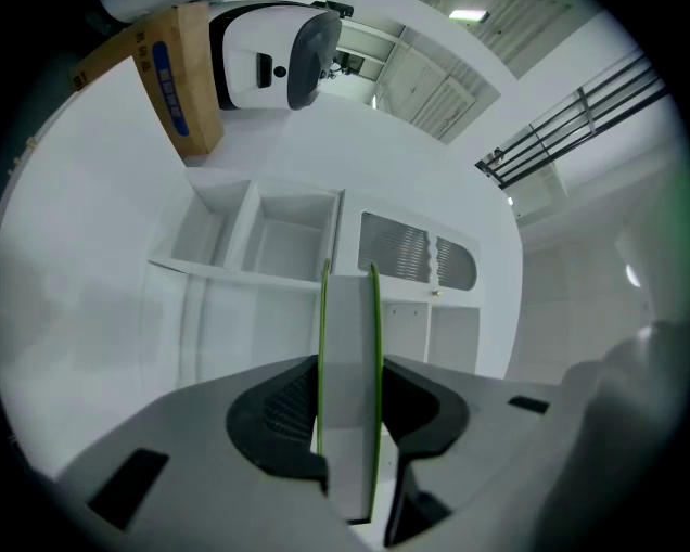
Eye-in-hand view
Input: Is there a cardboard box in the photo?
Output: Yes, there is a brown cardboard box near the top left.
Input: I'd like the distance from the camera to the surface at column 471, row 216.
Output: About 112.9 centimeters
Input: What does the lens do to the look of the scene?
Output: It gives a curved, fisheye distortion with dark corners.
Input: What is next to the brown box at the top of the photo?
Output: A white and dark grey machine.
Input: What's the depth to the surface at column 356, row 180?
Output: About 79.9 centimeters
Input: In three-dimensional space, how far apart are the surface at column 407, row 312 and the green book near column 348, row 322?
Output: About 54.6 centimeters
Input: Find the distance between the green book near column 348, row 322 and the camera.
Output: About 9.5 centimeters
